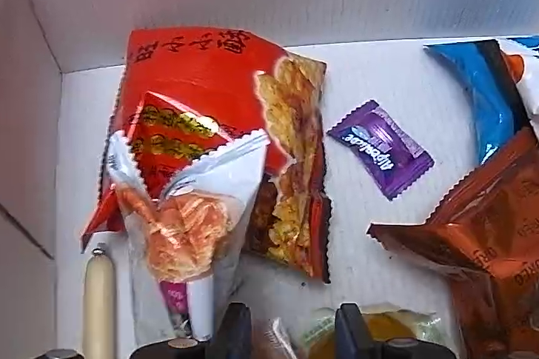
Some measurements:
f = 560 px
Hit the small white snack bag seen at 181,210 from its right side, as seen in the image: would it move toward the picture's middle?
No.
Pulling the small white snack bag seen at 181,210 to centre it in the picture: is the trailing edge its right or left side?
Left.
